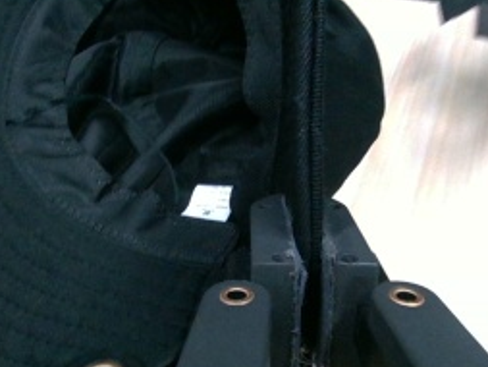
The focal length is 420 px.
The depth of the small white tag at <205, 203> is twenty-one centimetres.
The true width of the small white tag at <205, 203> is two centimetres.
